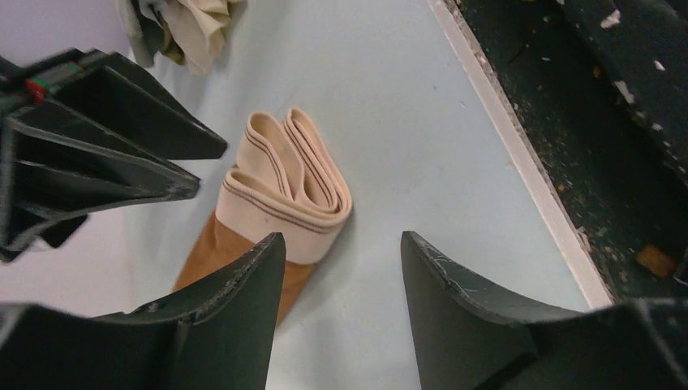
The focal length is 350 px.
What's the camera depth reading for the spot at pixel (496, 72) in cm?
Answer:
14 centimeters
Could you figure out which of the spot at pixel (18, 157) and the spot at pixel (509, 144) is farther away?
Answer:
the spot at pixel (18, 157)
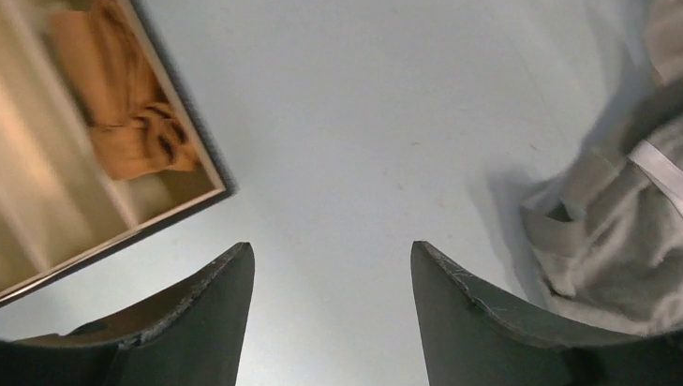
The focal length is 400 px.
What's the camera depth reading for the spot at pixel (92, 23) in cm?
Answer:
23 centimeters
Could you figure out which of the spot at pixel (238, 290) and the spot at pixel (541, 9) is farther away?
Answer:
the spot at pixel (541, 9)
